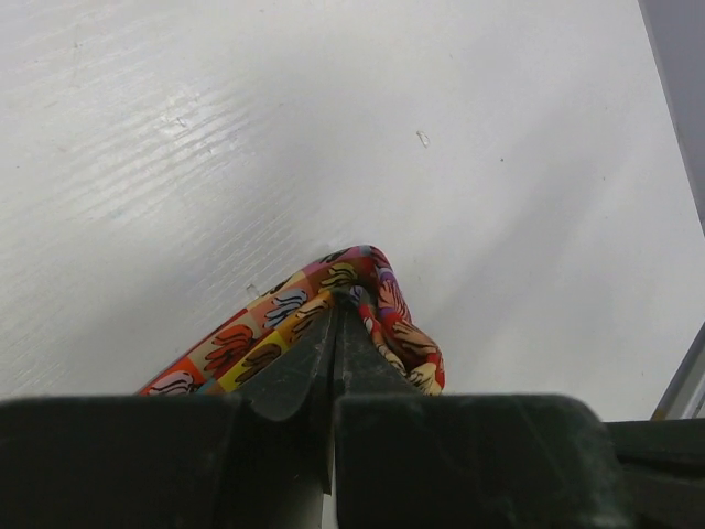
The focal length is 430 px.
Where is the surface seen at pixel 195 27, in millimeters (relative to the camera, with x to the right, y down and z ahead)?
(-46, -69, 121)

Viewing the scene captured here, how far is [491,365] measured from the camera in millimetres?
193

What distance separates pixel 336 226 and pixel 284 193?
0.071ft

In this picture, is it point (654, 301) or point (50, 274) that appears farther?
point (654, 301)

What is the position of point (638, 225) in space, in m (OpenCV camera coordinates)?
(0.169, -0.027, 0.255)

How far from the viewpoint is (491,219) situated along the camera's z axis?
0.189m

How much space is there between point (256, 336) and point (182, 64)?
8.1cm

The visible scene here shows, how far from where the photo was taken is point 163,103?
11.8cm

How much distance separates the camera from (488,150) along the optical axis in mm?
186

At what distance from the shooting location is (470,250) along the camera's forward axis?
0.599 ft

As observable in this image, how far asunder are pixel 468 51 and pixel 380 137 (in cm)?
6.0

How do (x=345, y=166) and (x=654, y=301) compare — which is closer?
(x=345, y=166)

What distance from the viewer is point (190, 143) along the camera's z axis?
0.123 m

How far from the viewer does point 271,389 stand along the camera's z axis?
0.080 metres

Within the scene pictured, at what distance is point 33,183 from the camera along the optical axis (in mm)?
104

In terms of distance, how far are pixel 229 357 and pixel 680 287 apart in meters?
0.303

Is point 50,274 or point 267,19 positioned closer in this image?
point 50,274

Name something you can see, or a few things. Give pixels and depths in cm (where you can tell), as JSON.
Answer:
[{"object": "white table", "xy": [332, 132], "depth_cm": 14.6}, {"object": "tie", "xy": [277, 324]}]
